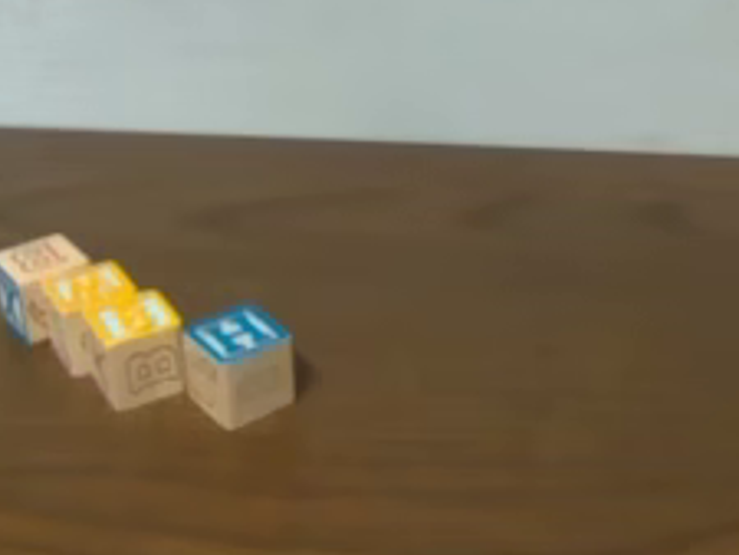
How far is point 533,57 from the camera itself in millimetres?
576

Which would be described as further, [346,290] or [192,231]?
[192,231]

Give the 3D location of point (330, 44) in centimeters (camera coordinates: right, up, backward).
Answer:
(-2.0, 12.6, -58.5)

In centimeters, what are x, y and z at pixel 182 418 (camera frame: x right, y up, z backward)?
(-6.7, -5.2, -39.8)

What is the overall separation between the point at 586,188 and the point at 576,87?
60 mm

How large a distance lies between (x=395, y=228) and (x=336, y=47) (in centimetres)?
12.1

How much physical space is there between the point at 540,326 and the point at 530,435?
0.073 m

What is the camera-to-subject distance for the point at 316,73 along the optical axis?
595mm

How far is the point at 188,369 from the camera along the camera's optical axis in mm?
396

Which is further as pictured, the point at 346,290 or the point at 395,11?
the point at 395,11

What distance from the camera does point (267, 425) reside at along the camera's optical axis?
393mm

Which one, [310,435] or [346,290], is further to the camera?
[346,290]

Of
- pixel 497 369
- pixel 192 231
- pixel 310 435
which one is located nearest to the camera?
pixel 310 435

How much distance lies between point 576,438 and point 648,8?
27.5 centimetres

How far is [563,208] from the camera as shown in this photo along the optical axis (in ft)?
1.783

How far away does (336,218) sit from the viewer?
533 mm

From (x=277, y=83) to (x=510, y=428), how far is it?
0.285 metres

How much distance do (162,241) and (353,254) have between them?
90 mm

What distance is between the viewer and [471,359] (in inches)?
16.80

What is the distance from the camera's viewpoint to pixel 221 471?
14.64 inches

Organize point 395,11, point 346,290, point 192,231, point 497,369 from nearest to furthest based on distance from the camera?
1. point 497,369
2. point 346,290
3. point 192,231
4. point 395,11

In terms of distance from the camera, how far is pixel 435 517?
0.350 metres

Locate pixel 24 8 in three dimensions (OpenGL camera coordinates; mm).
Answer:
(-184, 145, -596)
